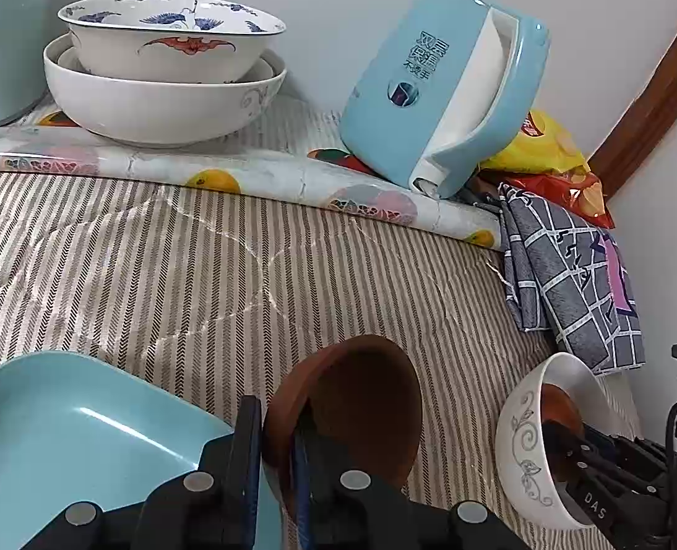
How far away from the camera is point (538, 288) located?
321 millimetres

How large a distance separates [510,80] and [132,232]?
276 millimetres

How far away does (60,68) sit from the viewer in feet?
0.537

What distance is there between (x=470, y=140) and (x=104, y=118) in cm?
25.3

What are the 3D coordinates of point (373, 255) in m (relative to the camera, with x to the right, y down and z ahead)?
(0.027, -0.015, 0.289)

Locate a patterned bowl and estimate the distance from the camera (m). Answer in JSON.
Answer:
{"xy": [171, 33], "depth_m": 0.175}

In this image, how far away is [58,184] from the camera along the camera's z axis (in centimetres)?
20.6

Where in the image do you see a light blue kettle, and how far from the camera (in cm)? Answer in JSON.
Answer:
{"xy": [447, 85], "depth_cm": 27.8}

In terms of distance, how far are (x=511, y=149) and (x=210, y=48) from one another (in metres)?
0.341

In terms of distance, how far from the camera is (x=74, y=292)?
17.2 centimetres

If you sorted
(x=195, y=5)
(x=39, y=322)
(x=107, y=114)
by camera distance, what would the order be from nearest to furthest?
1. (x=39, y=322)
2. (x=107, y=114)
3. (x=195, y=5)

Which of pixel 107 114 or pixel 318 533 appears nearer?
pixel 318 533

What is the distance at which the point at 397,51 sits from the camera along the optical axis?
0.292 m

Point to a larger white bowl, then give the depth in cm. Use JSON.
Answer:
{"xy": [162, 110], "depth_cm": 20.0}

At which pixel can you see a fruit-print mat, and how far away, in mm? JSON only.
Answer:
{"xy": [131, 166], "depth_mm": 223}

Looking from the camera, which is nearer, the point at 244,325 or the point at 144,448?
the point at 144,448

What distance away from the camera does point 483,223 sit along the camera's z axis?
34.3cm

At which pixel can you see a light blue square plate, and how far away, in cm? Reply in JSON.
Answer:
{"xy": [44, 469], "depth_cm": 10.8}

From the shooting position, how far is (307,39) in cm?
35.7

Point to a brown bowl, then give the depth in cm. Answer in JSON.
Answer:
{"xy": [360, 407], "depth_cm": 12.9}

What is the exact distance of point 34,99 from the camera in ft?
0.774

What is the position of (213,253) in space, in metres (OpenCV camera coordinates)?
(-0.077, -0.014, 0.228)

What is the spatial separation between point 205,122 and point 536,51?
242mm
